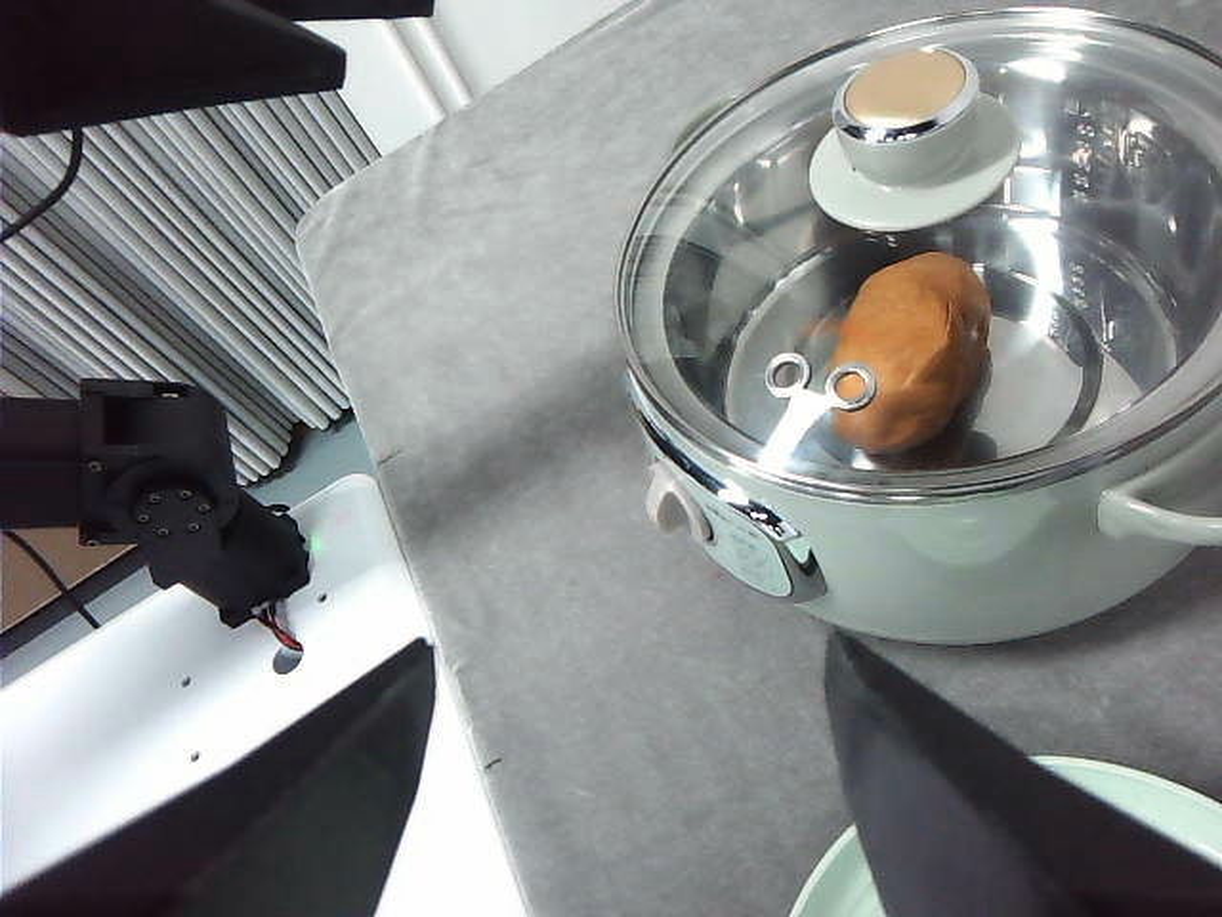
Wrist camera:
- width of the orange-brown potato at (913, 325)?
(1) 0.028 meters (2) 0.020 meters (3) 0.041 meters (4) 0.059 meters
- (4)
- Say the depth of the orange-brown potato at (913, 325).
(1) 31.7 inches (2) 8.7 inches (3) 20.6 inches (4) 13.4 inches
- (4)
